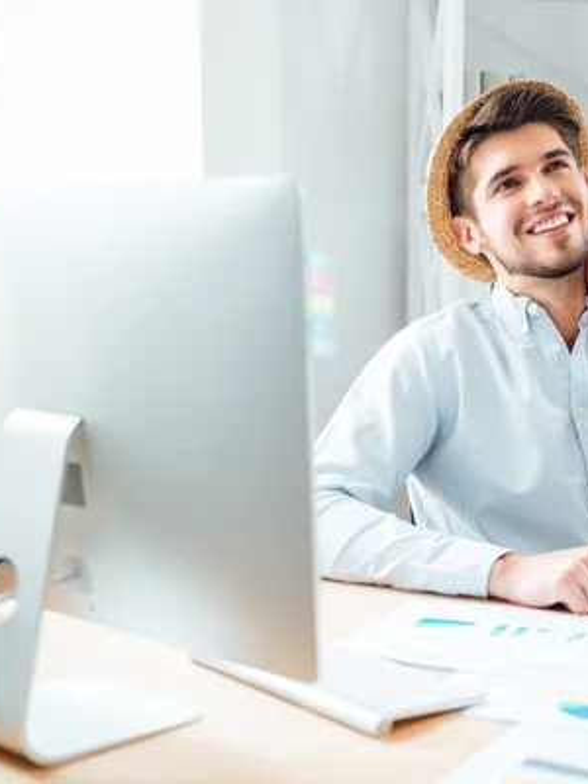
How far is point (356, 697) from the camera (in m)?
1.10
